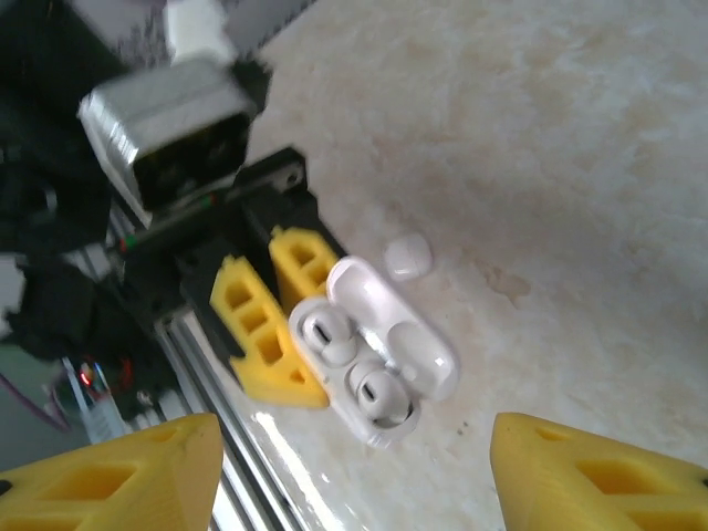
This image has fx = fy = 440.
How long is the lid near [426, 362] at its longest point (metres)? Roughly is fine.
0.06m
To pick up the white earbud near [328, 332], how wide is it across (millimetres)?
21mm
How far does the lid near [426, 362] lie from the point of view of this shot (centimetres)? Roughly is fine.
14cm
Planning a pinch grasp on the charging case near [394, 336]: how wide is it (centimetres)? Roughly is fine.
5cm
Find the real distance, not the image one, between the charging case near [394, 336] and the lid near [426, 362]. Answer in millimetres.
14mm
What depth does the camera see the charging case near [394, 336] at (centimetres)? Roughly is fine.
15cm
